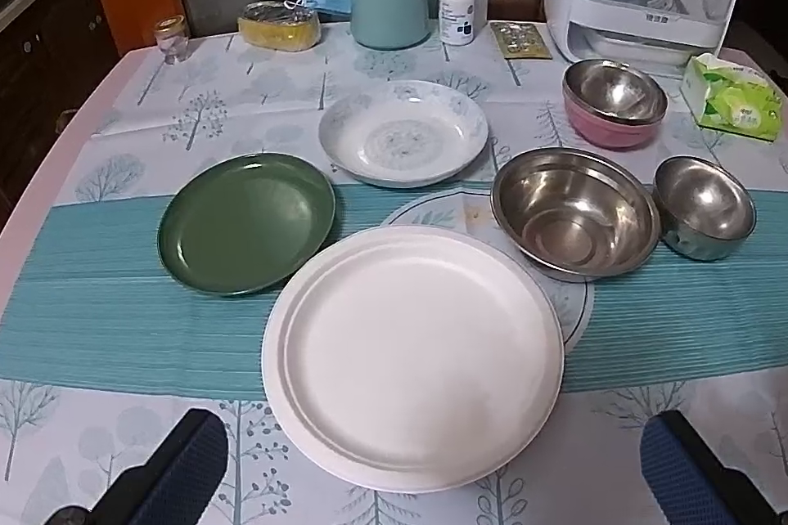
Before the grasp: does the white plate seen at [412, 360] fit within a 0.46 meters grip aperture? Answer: Yes.
